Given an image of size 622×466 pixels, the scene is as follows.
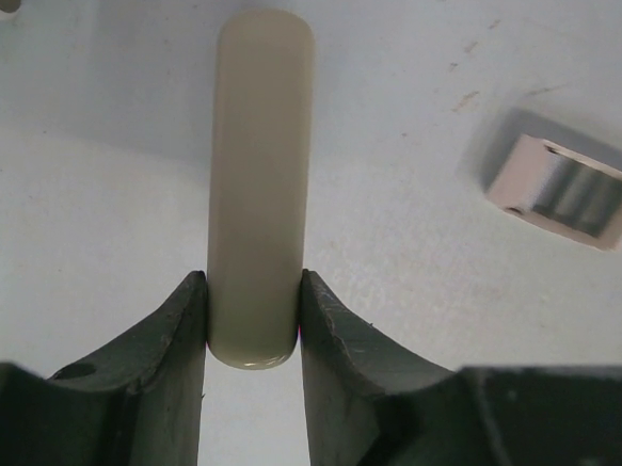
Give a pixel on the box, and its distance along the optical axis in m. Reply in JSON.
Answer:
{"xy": [572, 192], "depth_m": 0.207}

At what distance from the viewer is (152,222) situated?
0.191 metres

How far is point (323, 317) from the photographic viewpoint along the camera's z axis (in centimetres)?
10.2

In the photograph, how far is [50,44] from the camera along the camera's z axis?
160 mm

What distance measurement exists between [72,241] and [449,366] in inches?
7.53

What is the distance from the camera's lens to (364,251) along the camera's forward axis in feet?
0.688

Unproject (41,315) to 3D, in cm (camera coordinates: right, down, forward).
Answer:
(-12.6, 3.9, 20.1)

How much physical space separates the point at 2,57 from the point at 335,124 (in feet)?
0.429

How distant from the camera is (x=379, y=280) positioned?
216 millimetres

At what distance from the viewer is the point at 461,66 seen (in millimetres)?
185

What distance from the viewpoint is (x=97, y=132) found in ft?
0.572

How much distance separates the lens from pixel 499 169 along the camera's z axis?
203 mm

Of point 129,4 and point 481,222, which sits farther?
point 481,222

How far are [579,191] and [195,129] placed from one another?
0.163 metres

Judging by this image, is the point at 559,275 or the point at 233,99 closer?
the point at 233,99

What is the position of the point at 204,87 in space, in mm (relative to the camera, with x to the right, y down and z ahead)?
(-42, -57, 174)

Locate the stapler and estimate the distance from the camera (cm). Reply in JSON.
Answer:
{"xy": [260, 161], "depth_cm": 13.0}

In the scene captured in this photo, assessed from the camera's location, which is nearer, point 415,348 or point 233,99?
point 233,99

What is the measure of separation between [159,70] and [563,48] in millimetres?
157
